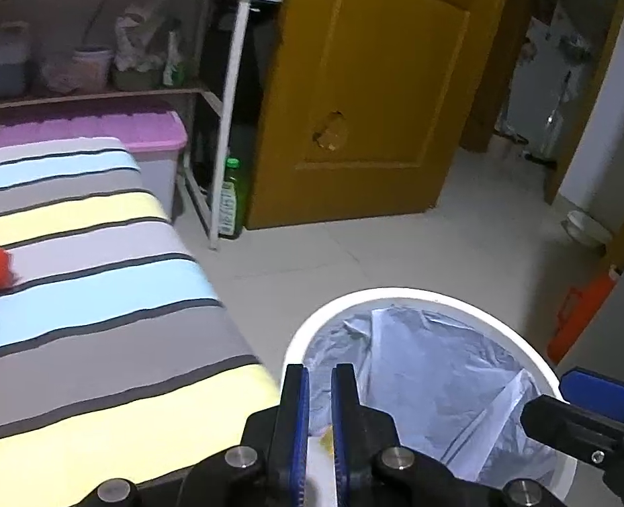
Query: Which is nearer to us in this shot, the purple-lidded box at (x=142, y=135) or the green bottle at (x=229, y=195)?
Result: The purple-lidded box
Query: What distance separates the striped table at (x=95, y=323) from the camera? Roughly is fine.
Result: 0.22 m
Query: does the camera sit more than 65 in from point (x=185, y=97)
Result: Nope
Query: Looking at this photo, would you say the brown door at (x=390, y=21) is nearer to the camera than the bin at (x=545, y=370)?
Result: Nope
